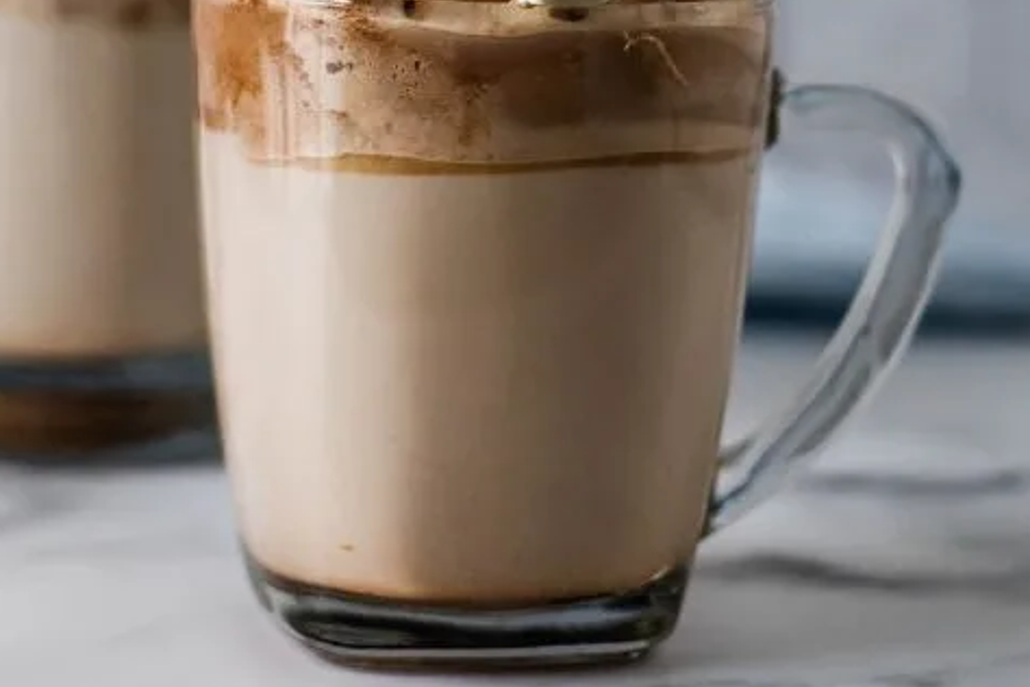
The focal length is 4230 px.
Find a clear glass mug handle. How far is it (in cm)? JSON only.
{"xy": [870, 303], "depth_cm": 64.3}
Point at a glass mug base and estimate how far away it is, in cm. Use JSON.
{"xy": [472, 629], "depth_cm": 61.7}
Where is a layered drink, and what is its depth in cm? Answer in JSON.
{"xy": [476, 268], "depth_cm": 60.3}
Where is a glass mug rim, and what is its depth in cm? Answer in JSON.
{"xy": [485, 9], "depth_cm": 59.7}
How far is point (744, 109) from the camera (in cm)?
61.7
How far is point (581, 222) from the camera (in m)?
0.602
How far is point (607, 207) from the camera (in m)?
0.603
